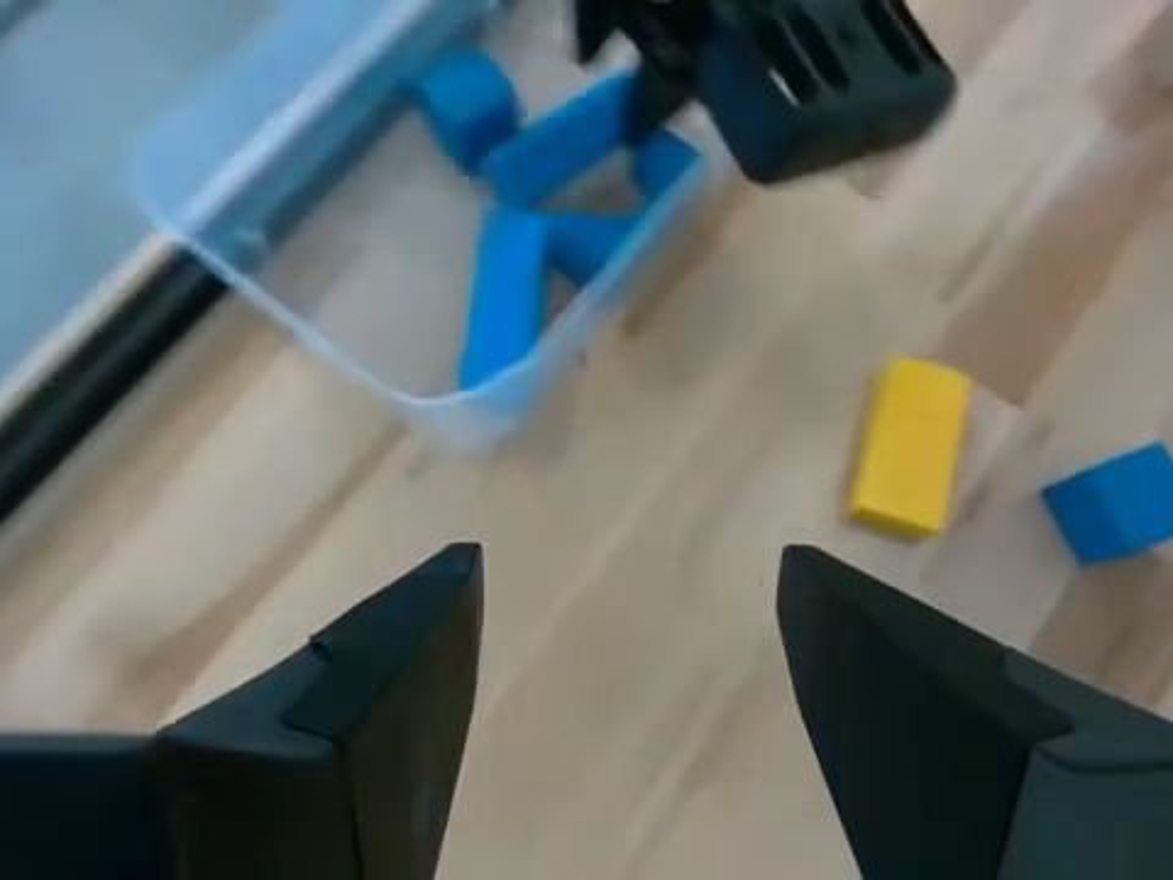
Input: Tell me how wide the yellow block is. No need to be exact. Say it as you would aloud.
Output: three centimetres
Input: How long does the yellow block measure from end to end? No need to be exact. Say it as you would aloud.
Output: six centimetres
